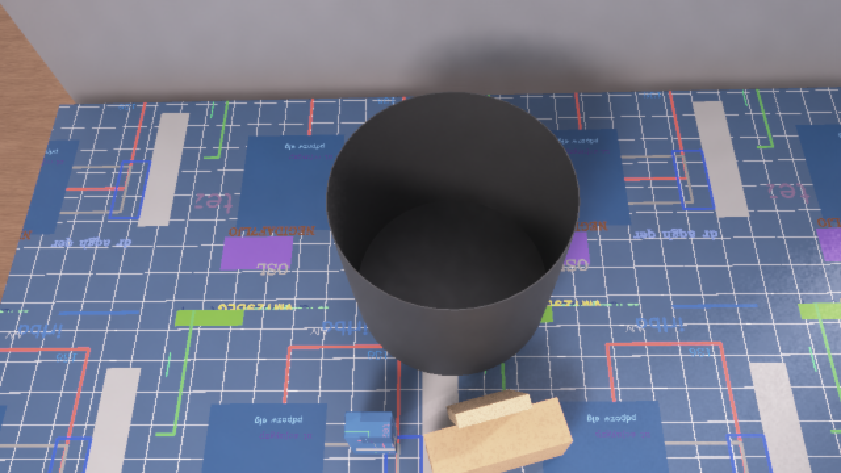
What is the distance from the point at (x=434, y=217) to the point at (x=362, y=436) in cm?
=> approx. 31.1 cm
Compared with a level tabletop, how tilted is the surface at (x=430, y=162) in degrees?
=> approx. 89°
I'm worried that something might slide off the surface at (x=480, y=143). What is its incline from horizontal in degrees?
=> approx. 89°
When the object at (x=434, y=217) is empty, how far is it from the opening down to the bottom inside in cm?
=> approx. 21.2 cm
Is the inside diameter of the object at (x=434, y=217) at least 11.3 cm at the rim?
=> yes
